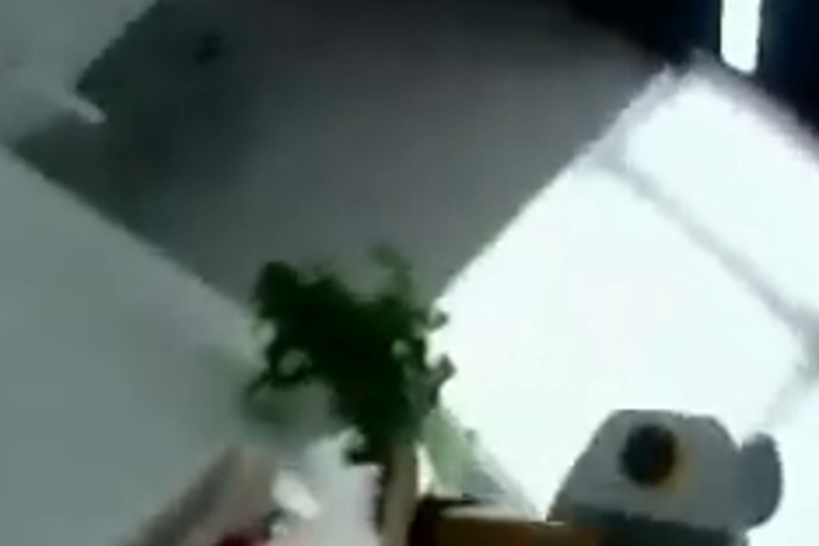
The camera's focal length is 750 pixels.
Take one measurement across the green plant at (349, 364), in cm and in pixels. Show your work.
Physical span ≈ 32.9 cm
Edge pixels: (338, 270), (362, 464)
Apparent span = √((362 - 338)² + (464 - 270)²) = 195 px
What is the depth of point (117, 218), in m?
3.471
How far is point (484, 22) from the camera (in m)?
3.016
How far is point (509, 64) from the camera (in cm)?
292.5
